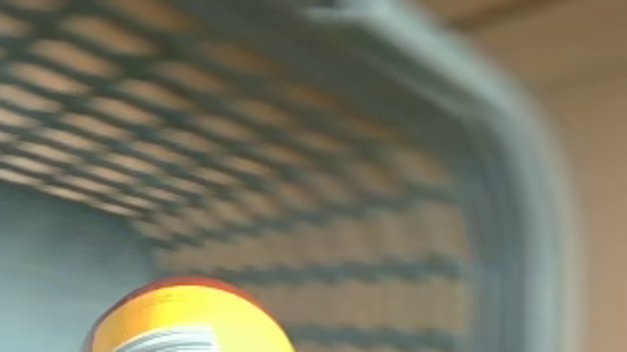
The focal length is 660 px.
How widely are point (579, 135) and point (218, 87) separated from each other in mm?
402

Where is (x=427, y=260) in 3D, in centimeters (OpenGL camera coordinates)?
(5.1, -4.0, -31.1)

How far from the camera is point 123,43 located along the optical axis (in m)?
0.218

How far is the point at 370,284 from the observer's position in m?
0.328

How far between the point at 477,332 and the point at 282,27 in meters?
0.161

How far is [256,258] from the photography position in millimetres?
371

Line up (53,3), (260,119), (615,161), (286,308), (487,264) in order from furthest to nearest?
(615,161)
(286,308)
(487,264)
(260,119)
(53,3)

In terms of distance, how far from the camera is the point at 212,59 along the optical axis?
0.745ft

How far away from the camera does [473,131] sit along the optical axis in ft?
0.895

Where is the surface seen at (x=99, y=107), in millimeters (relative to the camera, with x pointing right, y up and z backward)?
(-89, 29, -264)

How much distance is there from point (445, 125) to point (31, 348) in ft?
0.854

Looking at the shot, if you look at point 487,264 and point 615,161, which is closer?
point 487,264

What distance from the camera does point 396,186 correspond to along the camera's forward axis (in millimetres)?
307

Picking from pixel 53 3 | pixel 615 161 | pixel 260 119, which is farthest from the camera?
pixel 615 161

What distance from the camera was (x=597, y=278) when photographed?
0.526m

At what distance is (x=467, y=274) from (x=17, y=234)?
0.246m

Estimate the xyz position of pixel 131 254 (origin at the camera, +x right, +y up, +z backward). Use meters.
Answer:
(-0.118, -0.051, -0.410)

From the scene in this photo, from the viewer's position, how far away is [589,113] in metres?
0.564

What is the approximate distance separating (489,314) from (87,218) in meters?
0.239

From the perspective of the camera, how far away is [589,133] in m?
0.561

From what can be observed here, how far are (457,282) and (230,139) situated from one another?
0.392 ft

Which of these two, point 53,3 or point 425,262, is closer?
point 53,3
